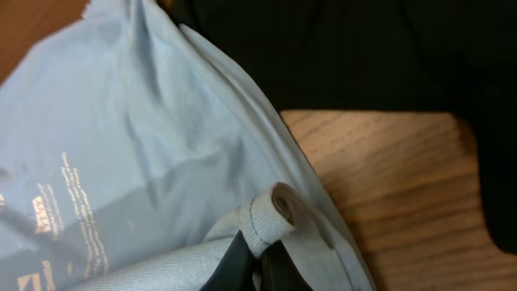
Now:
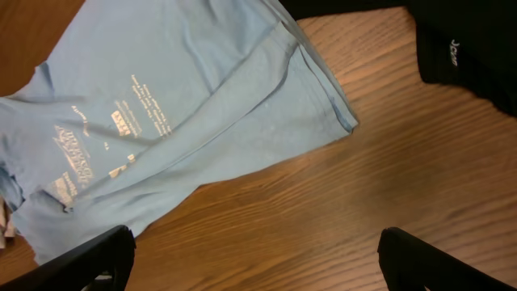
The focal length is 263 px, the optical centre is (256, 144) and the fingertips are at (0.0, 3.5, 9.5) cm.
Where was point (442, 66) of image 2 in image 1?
out of view
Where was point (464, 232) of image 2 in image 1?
out of view
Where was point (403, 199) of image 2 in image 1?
out of view
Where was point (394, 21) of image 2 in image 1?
[438, 135]
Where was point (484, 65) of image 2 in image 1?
out of view
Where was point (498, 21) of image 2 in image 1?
out of view
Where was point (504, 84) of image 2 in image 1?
out of view
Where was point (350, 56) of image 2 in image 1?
[363, 179]
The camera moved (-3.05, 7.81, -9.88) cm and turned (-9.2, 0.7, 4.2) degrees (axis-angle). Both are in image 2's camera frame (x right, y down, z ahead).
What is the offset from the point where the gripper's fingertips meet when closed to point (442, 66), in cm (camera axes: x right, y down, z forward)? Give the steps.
Same point in image 1: out of view, so can't triangulate
Depth ≈ 22.4 cm
Right of the camera ≈ 16.1 cm
Down from the camera ≈ -6.7 cm
From the fingertips = (right, down, depth) - fingertips = (16.1, -6.7, 22.4) - (0.0, 3.5, 9.5) = (16.1, -10.2, 12.9) cm
Would closing now pinch that exact spot? no
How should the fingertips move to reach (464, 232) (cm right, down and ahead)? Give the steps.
Same point in image 1: out of view, so can't triangulate
Depth ≈ 24.4 cm
Right of the camera ≈ 19.6 cm
Down from the camera ≈ 8.3 cm
From the fingertips = (right, down, depth) - fingertips = (19.6, 8.3, 24.4) - (0.0, 3.5, 9.5) = (19.6, 4.8, 14.9) cm
Would closing now pinch that exact spot? no
